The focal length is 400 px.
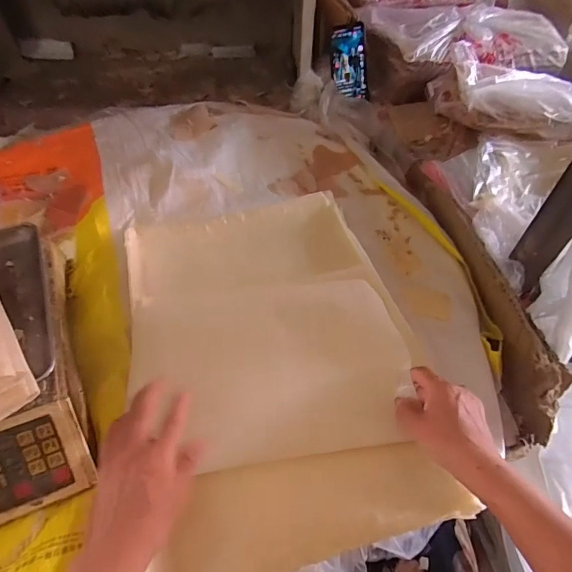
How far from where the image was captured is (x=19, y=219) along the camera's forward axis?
2.072 feet

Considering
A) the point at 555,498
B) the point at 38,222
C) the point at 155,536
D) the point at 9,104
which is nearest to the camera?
the point at 155,536

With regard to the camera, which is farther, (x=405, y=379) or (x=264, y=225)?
(x=264, y=225)

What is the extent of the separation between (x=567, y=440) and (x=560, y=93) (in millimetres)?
552

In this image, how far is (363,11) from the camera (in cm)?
86.3

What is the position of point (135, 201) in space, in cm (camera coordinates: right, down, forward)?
(-24.6, -13.8, 64.6)

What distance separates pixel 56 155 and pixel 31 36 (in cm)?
57.3

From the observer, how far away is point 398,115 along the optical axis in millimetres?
824

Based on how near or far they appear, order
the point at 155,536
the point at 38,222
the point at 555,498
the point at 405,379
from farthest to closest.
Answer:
the point at 38,222
the point at 555,498
the point at 405,379
the point at 155,536

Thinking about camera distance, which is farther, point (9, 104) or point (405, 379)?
point (9, 104)

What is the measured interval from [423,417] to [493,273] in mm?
238

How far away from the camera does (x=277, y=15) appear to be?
109.9 cm

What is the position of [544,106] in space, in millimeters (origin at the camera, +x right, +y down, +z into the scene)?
(441, -306, 675)

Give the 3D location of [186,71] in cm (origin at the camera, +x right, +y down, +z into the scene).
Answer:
(-26.3, -56.8, 104.5)

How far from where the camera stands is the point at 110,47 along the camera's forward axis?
3.669ft

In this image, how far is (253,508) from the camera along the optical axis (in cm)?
37.4

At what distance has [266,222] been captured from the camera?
0.644 m

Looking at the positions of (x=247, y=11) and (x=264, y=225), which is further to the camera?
(x=247, y=11)

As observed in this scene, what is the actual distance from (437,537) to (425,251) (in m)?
0.390

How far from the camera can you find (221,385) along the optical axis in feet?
1.418

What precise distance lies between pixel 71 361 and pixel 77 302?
121 millimetres

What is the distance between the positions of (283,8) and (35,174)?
0.804m

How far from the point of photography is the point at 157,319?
1.650 ft
